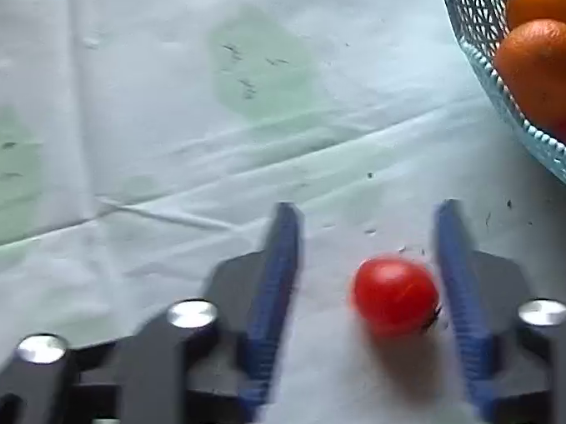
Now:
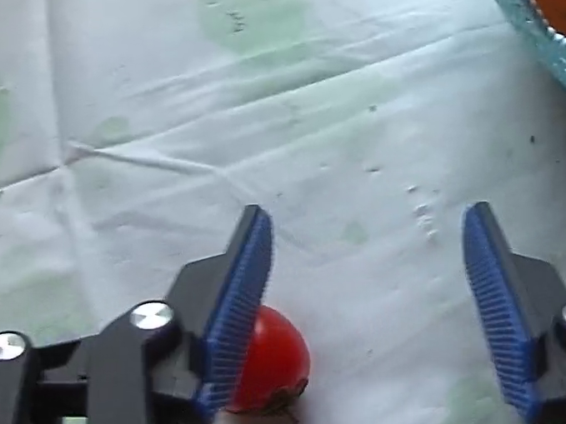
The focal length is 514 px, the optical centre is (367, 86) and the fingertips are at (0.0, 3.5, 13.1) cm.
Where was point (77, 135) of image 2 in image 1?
[106, 191]
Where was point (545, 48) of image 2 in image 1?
[521, 134]
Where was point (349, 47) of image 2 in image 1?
[351, 116]
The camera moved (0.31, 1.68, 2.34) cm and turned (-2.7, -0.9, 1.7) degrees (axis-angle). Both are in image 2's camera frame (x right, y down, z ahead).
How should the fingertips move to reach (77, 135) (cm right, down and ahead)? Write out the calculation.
Match in image 1: (106, 191)
Lens distortion: too large to triangulate
Depth by eye ≈ 14.7 cm
Right of the camera ≈ -9.4 cm
Down from the camera ≈ 1.6 cm
Offset = (right, down, depth) − fingertips = (-9.4, 1.6, 14.7) − (0.0, 3.5, 13.1) = (-9.4, -1.9, 1.6) cm
Between the fingers? no
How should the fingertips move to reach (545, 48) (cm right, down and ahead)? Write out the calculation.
Match in image 1: (521, 134)
Lens distortion: small
Without the rotation = (521, 134) rotated by (2.7, 0.9, -1.7) degrees = (530, 105)
Shift in y = 105 − 48 = 57 px
Pixels from centre = 105 − 86 = 19 px
Depth = (focal length × move down − pixels from centre × move ahead) / shift = (514 × 1.68 − 19 × 2.34) / 57 = (863.52 − 44.46) / 57 = 819.06 / 57 = 14.4 cm
Right of the camera ≈ 5.2 cm
Down from the camera ≈ -1.1 cm
Offset = (right, down, depth) − fingertips = (5.2, -1.1, 14.4) − (0.0, 3.5, 13.1) = (5.2, -4.6, 1.3) cm
Between the fingers? no
